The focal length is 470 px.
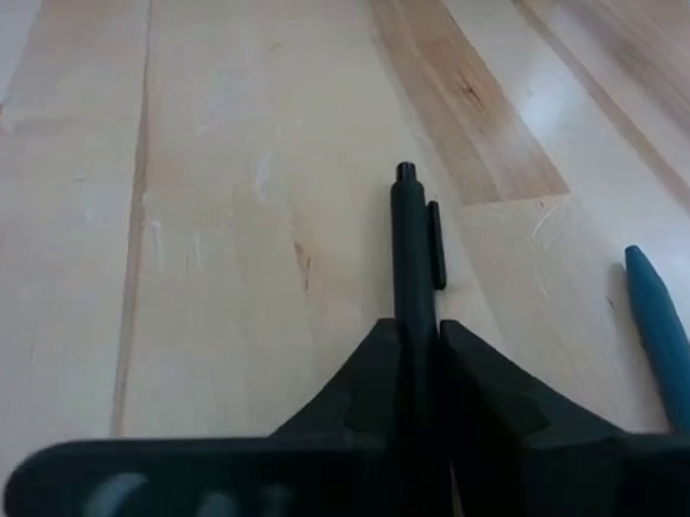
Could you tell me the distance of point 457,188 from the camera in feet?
0.299

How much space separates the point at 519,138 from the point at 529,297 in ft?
0.130

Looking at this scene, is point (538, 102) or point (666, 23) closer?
point (538, 102)

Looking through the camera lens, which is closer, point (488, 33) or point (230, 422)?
point (230, 422)

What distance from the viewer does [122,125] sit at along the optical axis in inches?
3.72

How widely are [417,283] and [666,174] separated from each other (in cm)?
7.5

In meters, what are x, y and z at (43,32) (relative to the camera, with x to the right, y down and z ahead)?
(-0.067, -0.051, 0.108)

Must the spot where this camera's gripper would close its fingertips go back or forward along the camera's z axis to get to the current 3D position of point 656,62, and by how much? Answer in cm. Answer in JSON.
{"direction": "forward", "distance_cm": 2.0}

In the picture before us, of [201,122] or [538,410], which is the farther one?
[201,122]

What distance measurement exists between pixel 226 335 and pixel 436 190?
4.8cm

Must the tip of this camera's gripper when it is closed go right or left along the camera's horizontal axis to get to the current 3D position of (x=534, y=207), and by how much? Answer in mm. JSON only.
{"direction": "right", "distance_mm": 20}

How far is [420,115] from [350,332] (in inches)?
2.11

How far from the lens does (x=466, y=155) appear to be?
0.096 m

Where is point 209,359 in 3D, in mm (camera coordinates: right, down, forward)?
(-20, 15, 71)

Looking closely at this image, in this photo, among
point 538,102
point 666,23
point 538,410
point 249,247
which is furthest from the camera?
point 666,23

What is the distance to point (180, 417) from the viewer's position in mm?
67

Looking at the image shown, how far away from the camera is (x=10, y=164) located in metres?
0.088

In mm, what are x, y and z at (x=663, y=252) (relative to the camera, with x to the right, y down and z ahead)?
(67, -1, 94)

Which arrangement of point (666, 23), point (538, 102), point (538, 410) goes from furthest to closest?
point (666, 23) → point (538, 102) → point (538, 410)

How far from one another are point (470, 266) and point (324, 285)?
26mm

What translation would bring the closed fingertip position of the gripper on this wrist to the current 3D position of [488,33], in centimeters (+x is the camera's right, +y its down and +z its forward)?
(2.0, -7.9, 1.1)

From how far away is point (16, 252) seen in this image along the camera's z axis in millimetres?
80

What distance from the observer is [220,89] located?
4.02 inches

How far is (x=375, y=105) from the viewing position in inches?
4.04

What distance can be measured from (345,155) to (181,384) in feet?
0.171

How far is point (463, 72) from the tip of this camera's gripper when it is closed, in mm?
66

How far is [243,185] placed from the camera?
88 millimetres
